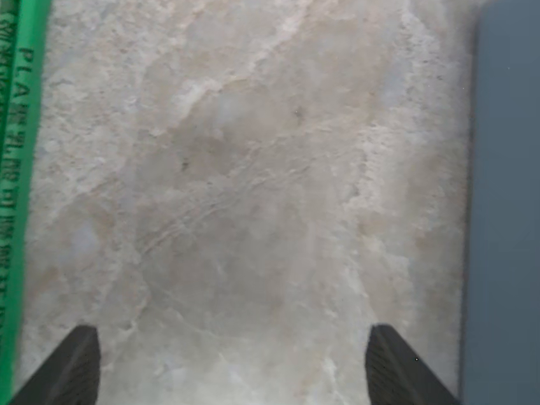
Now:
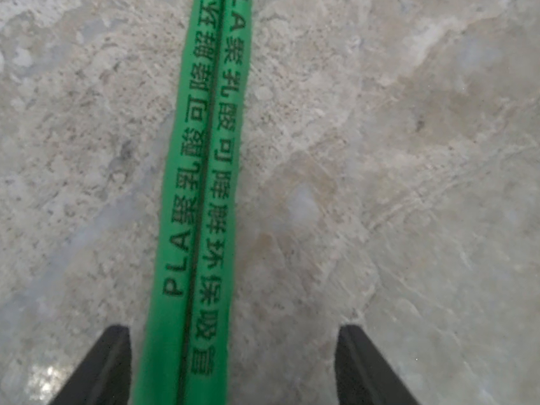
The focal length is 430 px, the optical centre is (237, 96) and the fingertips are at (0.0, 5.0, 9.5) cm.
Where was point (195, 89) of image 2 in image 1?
out of view
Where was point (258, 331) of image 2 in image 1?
[44, 349]
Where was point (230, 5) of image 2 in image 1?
[15, 76]
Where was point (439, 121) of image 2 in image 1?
[200, 162]
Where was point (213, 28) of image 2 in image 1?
[0, 94]
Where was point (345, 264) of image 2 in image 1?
[121, 284]
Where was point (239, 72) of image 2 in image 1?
[23, 132]
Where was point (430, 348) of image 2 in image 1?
[193, 345]
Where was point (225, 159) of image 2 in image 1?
[8, 206]
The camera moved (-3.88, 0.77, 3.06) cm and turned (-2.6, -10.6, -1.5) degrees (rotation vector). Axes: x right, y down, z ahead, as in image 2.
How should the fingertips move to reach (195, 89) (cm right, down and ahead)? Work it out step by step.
In image 1: out of view, so can't triangulate
Depth by eye ≈ 10.4 cm
Right of the camera = (x − centre x) × depth / focal length = (195 − 237) × 10.4 / 430 = -1.0 cm
Down from the camera = (y − centre y) × depth / focal length = (89 − 96) × 10.4 / 430 = -0.2 cm
Offset = (right, down, depth) − fingertips = (-1.0, -0.2, 10.4) − (0.0, 5.0, 9.5) = (-1.0, -5.2, 0.9) cm
Is that point where the fingertips would close? no
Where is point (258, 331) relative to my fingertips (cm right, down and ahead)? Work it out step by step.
In image 1: (44, 349)
Lens distortion: small
Corrected for the turn = (44, 349) rotated by (2.6, 10.6, 1.5) degrees = (131, 305)
Shift in x = 131 − 258 = -127 px
Pixels from centre = 131 − 237 = -106 px
Depth = (focal length × move right − pixels from centre × move ahead) / shift = (430 × (-3.88) − (-106) × 3.06) / (-127) = (-1668.4 − (-324.36)) / (-127) = -1344.04 / (-127) = 10.6 cm
Right of the camera ≈ 0.5 cm
Down from the camera ≈ 5.4 cm
Offset = (right, down, depth) − fingertips = (0.5, 5.4, 10.6) − (0.0, 5.0, 9.5) = (0.5, 0.4, 1.1) cm
Is that point where the fingertips would close? maybe
